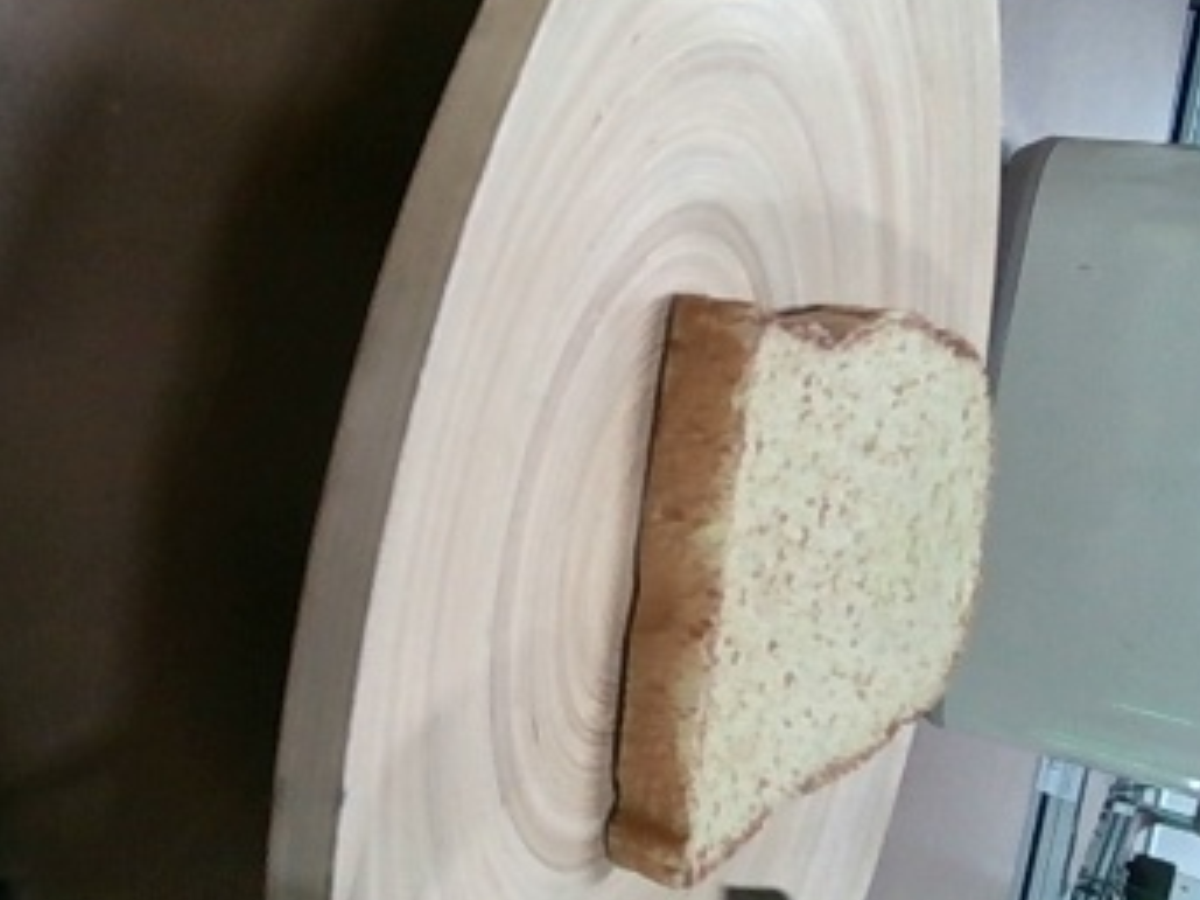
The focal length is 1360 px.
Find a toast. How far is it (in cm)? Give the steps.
Pixel: (799, 572)
Opposite edges: (775, 808), (838, 304)
Size in the image = sqrt((838 - 775)^2 + (808 - 304)^2) = 508 px
Real size: about 10.5 cm
Depth = focal length * real size / size in the image = 1360 * 10.5 / 508 = 28.1 cm
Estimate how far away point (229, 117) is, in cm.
16.1
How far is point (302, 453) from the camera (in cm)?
18.5
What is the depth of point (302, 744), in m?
0.131
